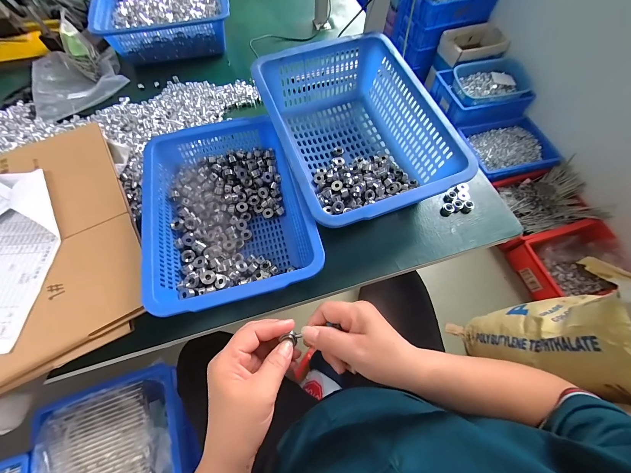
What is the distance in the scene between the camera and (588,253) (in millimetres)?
1178

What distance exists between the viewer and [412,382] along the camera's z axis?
25.3 centimetres

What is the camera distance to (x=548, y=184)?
4.291ft

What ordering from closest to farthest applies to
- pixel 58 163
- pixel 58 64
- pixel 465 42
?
1. pixel 58 163
2. pixel 58 64
3. pixel 465 42

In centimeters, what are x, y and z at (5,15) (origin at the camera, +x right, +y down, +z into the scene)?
(-77.1, -55.1, 66.3)

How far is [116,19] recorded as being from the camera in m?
0.641

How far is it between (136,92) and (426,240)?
0.728 metres

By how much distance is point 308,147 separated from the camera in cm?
54.7

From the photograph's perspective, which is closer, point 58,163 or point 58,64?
point 58,163

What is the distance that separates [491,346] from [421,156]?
0.821 meters

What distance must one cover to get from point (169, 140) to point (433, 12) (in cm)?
171.9

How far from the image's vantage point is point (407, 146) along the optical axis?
20.15 inches

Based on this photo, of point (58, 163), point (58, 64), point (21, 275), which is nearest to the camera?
point (21, 275)

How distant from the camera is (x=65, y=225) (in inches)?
15.84

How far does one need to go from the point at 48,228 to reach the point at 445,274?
148.2cm

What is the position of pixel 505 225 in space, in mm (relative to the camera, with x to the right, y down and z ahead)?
(340, -20, 476)

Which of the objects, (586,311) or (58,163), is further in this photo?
(586,311)

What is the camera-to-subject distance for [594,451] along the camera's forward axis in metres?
0.200

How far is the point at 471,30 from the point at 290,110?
1739mm

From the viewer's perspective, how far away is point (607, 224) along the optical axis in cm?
116.8

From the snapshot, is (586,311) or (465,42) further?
(465,42)

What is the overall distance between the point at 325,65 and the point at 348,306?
1.568ft

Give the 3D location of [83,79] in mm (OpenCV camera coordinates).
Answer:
(-556, -376, 639)
